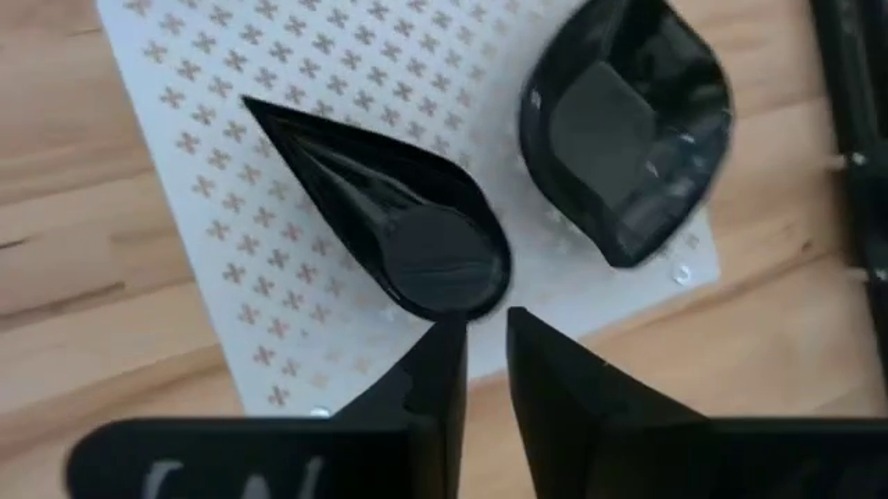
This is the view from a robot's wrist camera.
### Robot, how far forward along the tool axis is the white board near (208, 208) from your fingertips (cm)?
5.8 centimeters ahead.

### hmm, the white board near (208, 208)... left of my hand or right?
Left, that's it.

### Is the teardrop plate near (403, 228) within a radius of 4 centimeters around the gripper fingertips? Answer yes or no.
no

